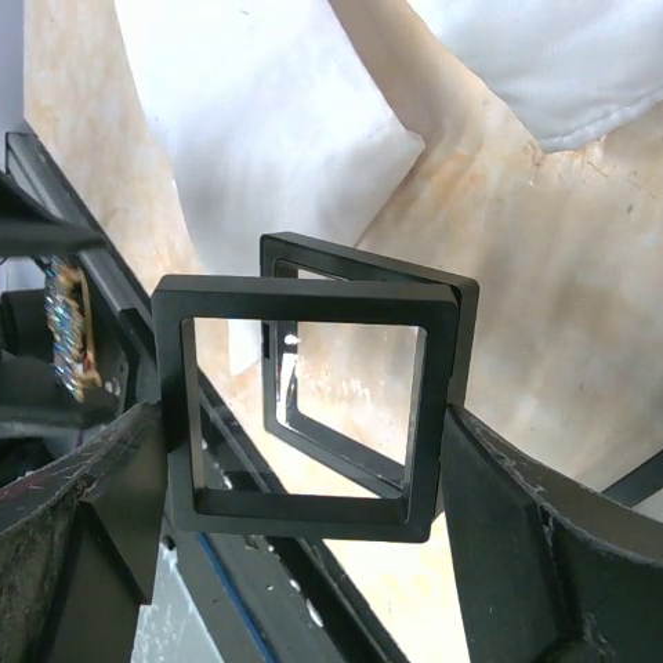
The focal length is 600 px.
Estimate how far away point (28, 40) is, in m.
0.56
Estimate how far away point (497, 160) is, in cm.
18.0
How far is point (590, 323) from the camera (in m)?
0.16
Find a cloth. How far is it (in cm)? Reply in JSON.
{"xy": [289, 145], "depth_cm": 19.3}
